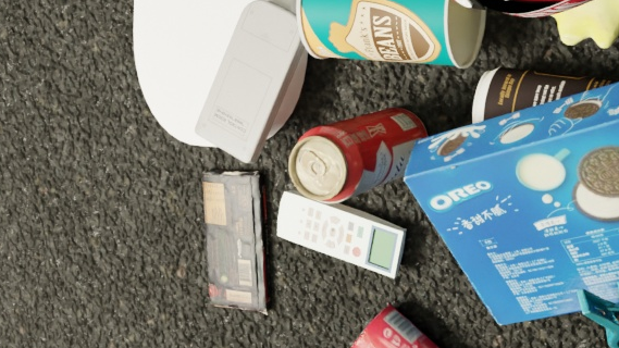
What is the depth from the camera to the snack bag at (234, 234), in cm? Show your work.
Opposite edges: (231, 171), (237, 308)
Physical size across the line of sight ≈ 14.7 cm
Size in pixels = √((237 - 231)² + (308 - 171)²) = 137 px
Focal length ≈ 1000 px
Distance from the camera = focal length · physical size / size in pixels = 1000 · 14.7 / 137 = 107.3 cm
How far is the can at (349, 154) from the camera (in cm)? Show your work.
Opposite edges: (288, 171), (427, 135)
Physical size across the line of sight ≈ 12.9 cm
Size in pixels = √((427 - 288)² + (171 - 135)²) = 144 px
Distance from the camera = focal length · physical size / size in pixels = 1000 · 12.9 / 144 = 89.6 cm
